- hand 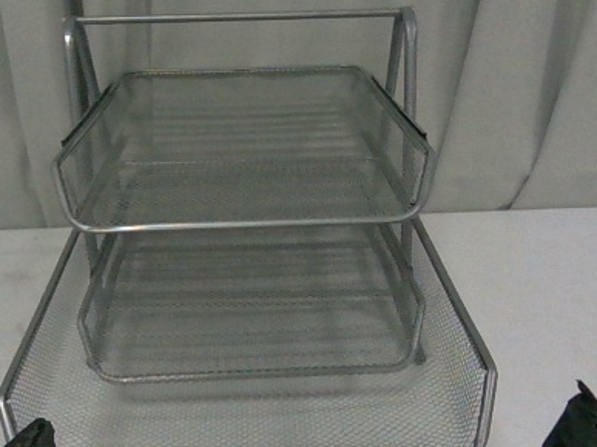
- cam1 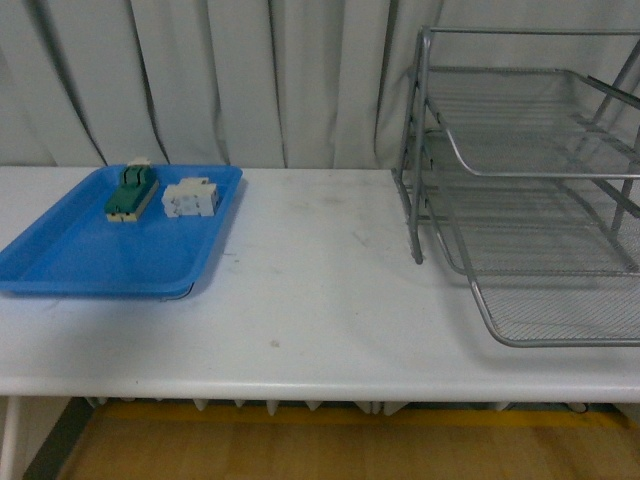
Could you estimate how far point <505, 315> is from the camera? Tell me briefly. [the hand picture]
Estimated at 601 mm.

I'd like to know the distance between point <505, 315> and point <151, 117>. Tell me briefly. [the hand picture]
Roughly 424 mm in a straight line.

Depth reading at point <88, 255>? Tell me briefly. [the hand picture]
Roughly 504 mm from the viewpoint.

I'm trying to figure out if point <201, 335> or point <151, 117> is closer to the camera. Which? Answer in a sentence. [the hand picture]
I'd say point <201, 335>.

